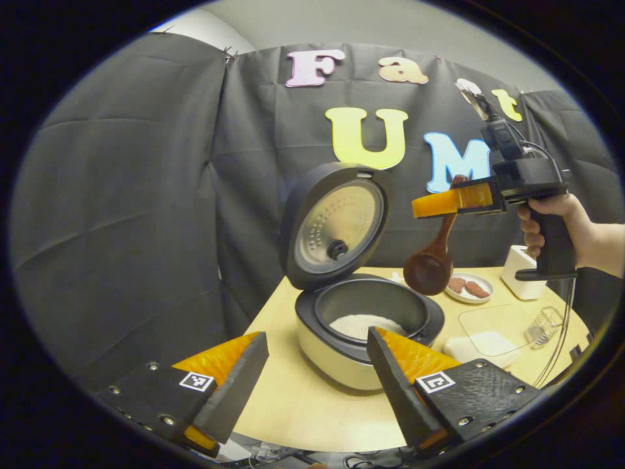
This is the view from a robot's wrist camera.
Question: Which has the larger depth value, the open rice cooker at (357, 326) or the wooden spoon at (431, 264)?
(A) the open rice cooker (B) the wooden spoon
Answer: A

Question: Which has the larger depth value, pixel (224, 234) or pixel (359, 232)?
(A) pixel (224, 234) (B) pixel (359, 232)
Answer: A

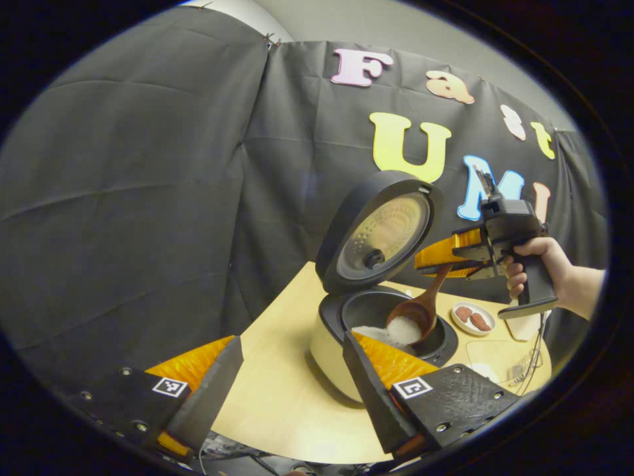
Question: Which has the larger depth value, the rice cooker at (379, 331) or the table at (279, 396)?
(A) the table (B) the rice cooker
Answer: B

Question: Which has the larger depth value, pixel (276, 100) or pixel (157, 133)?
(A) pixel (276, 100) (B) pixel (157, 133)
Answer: A

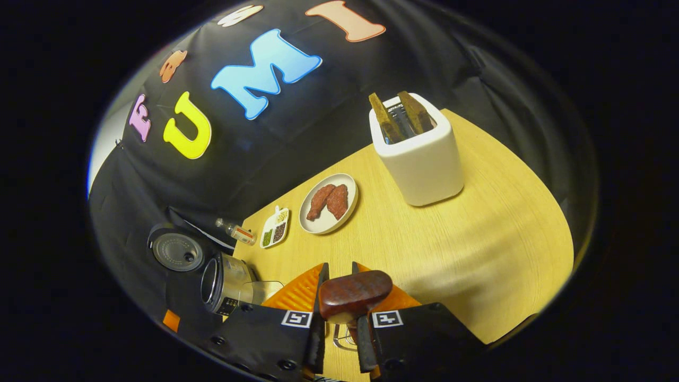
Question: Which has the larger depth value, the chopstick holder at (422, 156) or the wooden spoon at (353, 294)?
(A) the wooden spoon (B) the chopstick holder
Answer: B

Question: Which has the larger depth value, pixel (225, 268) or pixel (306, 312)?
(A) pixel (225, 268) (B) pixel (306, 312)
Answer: A

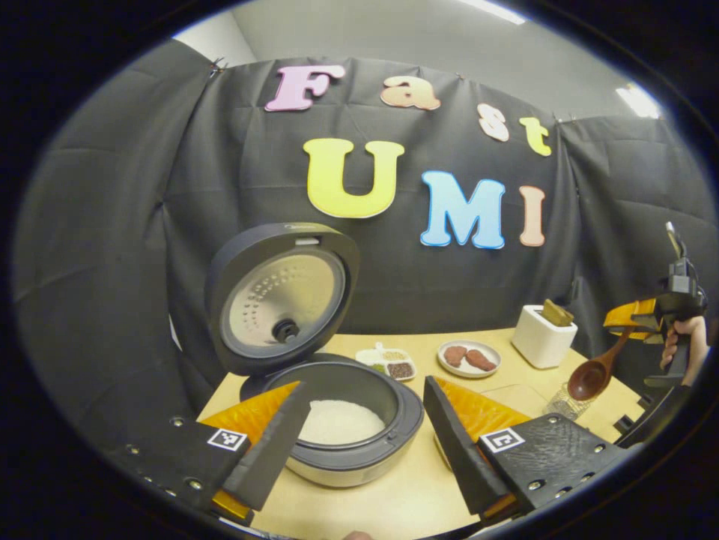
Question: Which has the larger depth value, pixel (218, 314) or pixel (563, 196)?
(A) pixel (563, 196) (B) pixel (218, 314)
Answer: A

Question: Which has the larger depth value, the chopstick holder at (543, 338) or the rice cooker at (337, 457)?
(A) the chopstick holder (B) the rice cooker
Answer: A

